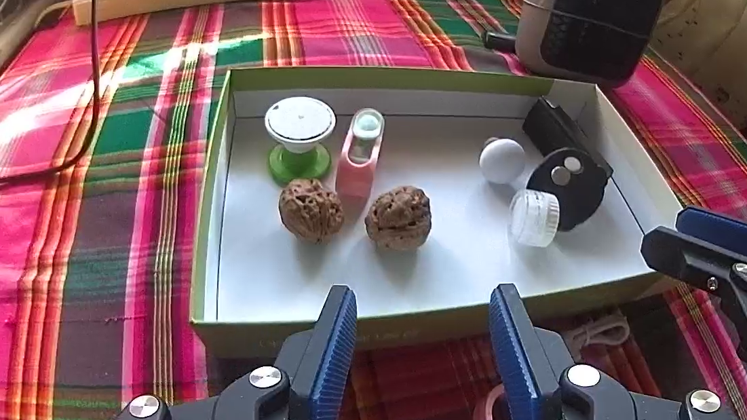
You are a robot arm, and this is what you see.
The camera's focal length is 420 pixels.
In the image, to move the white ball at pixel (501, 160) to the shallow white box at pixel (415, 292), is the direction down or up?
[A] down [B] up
A

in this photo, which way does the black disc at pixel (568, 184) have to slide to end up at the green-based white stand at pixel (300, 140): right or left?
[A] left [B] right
A

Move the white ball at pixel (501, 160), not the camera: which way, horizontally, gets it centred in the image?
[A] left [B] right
A

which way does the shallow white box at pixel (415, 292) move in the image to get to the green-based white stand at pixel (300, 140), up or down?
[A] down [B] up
B

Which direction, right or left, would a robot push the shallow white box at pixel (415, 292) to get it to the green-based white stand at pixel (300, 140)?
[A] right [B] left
B

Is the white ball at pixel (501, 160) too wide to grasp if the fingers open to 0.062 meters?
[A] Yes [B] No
B

